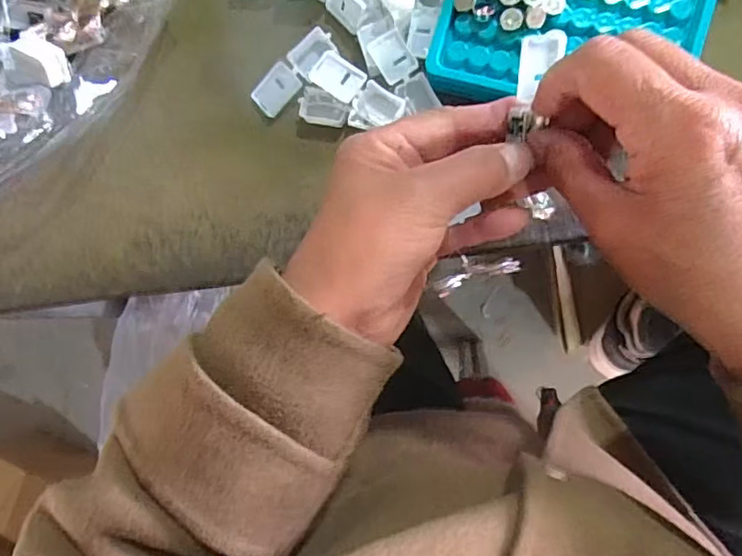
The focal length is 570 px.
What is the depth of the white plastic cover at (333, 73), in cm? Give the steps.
Opposite edges: (316, 62), (358, 92)
Actual size ≈ 2.9 cm
Apparent size = √((358 - 316)² + (92 - 62)²) = 52 px
Distance = focal length × actual size / apparent size = 570 × 2.9 / 52 = 31.8 cm
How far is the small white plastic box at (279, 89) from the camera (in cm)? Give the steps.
Opposite edges: (294, 70), (259, 109)
Actual size ≈ 3.0 cm
Apparent size = √((294 - 259)² + (109 - 70)²) = 52 px
Distance = focal length × actual size / apparent size = 570 × 3.0 / 52 = 32.9 cm
